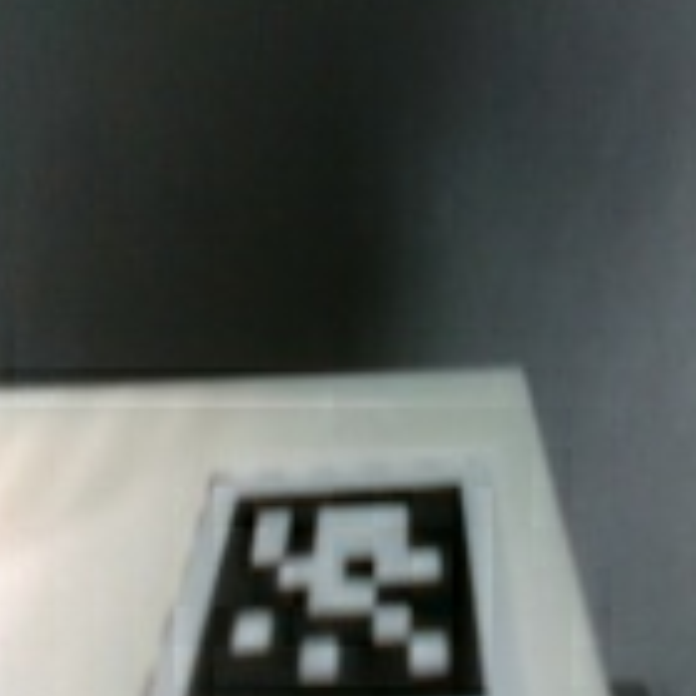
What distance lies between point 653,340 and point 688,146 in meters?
0.017

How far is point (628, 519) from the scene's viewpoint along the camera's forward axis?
12.4 centimetres

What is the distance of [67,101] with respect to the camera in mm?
116

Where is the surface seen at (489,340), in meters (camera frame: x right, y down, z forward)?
(0.022, -0.001, 0.119)

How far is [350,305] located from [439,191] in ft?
0.055

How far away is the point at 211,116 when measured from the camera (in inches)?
4.53

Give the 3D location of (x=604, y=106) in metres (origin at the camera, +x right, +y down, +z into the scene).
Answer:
(0.038, -0.020, 0.112)

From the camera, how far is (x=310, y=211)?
0.383 feet

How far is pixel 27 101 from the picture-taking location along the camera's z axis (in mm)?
116

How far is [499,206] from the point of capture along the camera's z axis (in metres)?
0.116

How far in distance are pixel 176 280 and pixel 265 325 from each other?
14 millimetres

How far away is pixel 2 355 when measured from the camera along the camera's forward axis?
12.3 centimetres

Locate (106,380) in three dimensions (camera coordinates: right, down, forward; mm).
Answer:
(-36, 3, 123)

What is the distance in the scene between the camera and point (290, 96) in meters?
0.114

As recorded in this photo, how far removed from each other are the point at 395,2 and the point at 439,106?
0.011 m

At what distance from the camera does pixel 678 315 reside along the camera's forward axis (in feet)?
0.385

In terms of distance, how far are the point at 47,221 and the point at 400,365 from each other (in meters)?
0.053

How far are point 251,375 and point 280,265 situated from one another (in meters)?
0.011
